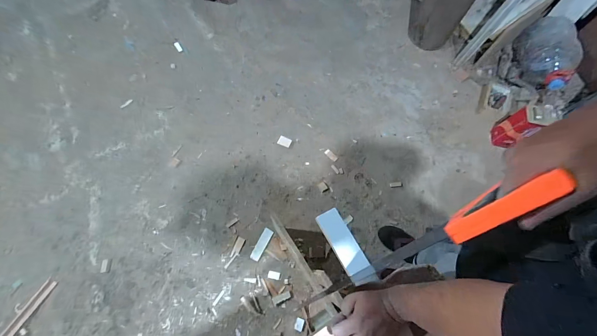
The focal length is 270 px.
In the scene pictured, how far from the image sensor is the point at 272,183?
1.346 m

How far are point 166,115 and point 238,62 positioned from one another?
53.5 cm

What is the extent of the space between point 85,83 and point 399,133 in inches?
72.10

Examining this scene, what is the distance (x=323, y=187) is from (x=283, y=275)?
45.9cm

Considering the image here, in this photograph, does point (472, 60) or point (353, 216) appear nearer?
point (353, 216)

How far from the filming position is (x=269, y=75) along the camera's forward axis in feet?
5.212

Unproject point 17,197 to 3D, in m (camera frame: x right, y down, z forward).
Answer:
(-1.389, 0.147, 1.312)

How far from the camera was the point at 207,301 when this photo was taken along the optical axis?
3.763 ft

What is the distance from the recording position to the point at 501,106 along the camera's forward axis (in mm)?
1512

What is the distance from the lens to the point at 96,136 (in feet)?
4.616

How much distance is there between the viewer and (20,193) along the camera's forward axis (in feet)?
4.327

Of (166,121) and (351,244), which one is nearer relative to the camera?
(351,244)

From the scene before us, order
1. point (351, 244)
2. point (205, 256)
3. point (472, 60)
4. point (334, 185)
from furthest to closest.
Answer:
point (472, 60) > point (334, 185) > point (205, 256) > point (351, 244)

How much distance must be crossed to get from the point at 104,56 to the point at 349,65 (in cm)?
150.3

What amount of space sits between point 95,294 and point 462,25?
243.9 centimetres

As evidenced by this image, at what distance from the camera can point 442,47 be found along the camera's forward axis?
1703 mm

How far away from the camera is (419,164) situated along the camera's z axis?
142.0cm

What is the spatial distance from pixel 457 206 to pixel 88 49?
2.310 metres

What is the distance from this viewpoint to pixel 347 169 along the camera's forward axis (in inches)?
55.03

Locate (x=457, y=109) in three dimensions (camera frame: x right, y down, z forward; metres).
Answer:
(0.935, -0.340, 1.555)

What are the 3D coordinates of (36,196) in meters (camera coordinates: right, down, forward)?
(-1.288, 0.138, 1.305)

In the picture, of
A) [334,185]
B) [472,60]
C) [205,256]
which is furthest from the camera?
[472,60]

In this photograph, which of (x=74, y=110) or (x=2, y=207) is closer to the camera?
(x=2, y=207)
